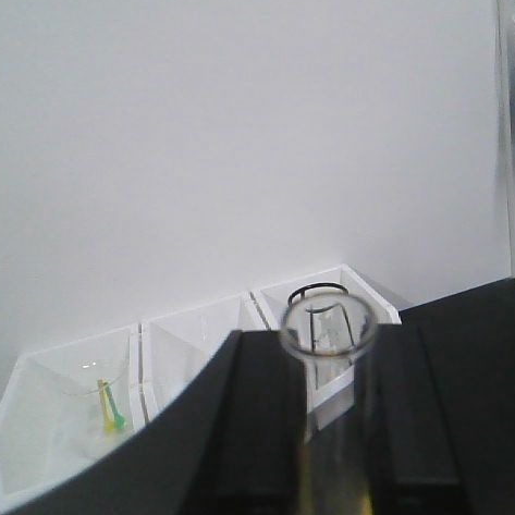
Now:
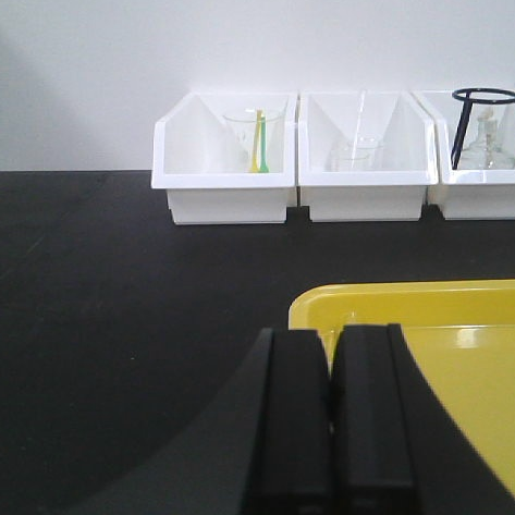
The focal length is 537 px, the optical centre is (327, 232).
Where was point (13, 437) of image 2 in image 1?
out of view
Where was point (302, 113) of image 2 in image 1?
[145, 369]
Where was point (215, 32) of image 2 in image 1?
[35, 291]
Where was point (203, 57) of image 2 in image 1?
[26, 318]
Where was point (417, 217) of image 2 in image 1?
hidden
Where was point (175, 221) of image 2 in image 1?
out of view
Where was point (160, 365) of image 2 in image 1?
out of view
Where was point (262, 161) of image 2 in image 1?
[115, 416]
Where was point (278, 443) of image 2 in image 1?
on the gripper
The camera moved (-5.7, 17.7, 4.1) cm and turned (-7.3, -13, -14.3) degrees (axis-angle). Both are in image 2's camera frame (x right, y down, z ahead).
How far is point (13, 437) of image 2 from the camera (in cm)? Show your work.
In image 1: out of view, so can't triangulate
Estimated depth ≈ 33.2 cm
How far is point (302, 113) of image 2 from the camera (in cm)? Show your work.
In image 1: (145, 369)
Lens distortion: small
Corrected for the turn = (145, 369) rotated by (7.3, 13, 14.3) degrees = (257, 262)
Shift in y = 262 − 113 = 149 px
Pixels from centre = 262 − 232 = 30 px
Depth = (focal length × move down − pixels from centre × move ahead) ÷ shift = (537 × 17.7 − 30 × 4.1) ÷ 149 = (9504.9 − 123) ÷ 149 = 9381.9 ÷ 149 = 63.0 cm
